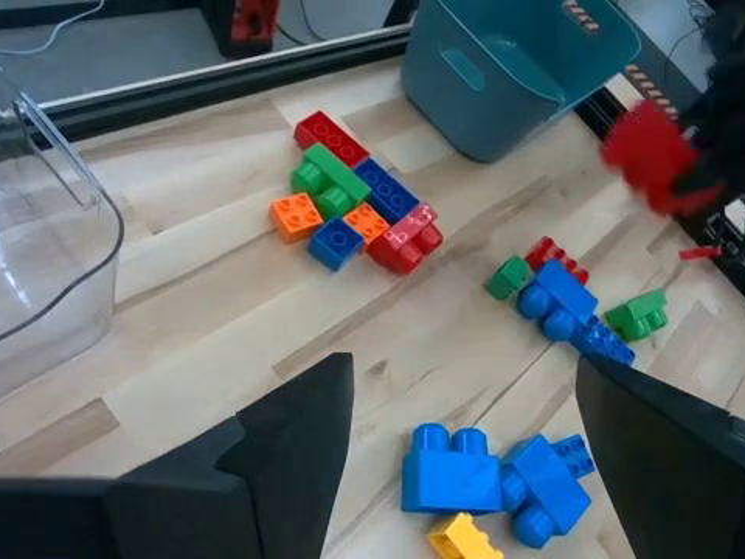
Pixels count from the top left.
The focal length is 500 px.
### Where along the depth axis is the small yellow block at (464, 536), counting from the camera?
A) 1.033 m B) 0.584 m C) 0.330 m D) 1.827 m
C) 0.330 m

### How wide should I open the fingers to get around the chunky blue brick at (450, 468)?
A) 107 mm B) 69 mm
B) 69 mm

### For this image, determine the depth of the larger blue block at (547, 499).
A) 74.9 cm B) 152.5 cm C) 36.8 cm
C) 36.8 cm

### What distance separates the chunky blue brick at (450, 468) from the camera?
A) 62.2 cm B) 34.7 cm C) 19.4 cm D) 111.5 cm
B) 34.7 cm

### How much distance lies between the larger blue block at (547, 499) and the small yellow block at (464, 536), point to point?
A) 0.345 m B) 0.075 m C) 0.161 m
B) 0.075 m

